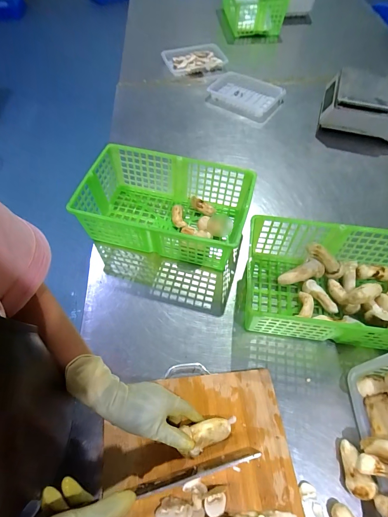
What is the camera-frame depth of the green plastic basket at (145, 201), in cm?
62.0
